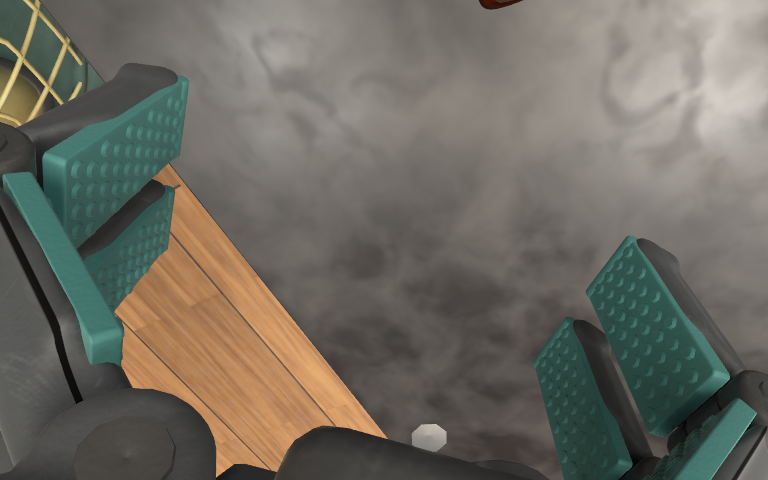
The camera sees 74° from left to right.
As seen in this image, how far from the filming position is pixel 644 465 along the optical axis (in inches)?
4.27

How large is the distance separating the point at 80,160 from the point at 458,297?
27.1 centimetres

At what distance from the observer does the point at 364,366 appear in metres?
0.37

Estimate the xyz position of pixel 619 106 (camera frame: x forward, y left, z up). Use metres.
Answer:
(0.256, -0.119, 0.067)

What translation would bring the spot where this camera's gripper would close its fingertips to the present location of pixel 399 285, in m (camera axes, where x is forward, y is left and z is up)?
(0.193, -0.009, -0.029)

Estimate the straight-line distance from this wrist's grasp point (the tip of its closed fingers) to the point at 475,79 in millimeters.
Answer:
152

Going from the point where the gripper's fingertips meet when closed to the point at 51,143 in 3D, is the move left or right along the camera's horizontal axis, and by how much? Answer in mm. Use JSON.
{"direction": "left", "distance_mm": 55}

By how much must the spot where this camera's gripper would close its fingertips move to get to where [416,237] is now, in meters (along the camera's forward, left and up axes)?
(0.172, -0.019, 0.002)

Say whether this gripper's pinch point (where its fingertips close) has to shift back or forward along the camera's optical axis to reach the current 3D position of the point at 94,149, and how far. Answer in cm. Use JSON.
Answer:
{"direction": "back", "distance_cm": 5.1}

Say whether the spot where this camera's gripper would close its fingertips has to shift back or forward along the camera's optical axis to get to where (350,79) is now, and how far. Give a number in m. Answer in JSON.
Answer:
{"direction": "forward", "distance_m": 0.127}

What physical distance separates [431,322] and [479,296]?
0.126 feet

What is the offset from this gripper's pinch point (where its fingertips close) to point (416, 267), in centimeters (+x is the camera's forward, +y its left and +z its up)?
(18.4, -2.0, -1.7)

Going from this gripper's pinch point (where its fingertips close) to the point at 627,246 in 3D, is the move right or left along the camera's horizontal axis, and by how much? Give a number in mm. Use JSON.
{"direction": "right", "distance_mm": 61}

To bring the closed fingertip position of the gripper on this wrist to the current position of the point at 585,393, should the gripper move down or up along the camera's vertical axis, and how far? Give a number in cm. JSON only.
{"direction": "down", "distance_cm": 3.8}

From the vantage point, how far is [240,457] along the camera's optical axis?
216.0 cm

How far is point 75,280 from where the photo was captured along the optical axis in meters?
0.06

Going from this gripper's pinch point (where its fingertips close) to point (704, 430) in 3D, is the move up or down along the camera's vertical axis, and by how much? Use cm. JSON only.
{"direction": "down", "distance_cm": 3.1}

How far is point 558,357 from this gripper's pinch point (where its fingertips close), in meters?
0.06

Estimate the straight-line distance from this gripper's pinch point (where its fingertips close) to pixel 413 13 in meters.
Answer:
0.15

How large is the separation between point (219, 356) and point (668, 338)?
190.9cm
